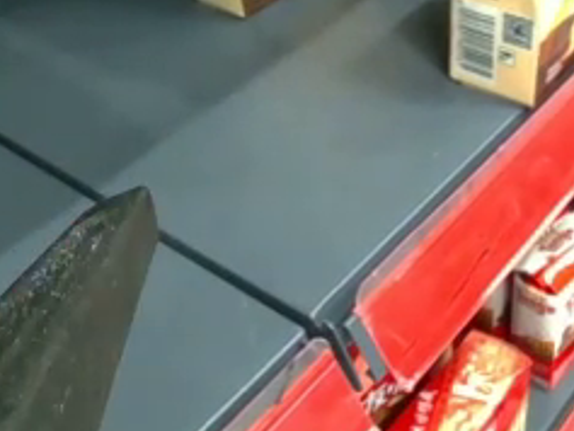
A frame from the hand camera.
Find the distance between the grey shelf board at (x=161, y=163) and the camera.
36.4 centimetres
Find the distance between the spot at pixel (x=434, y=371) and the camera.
64.0 centimetres
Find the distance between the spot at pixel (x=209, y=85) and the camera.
40.3 centimetres
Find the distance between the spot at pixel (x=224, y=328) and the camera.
29.2 centimetres
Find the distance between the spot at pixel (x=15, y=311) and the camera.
10.3 centimetres
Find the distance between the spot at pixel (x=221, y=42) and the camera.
42.9 centimetres
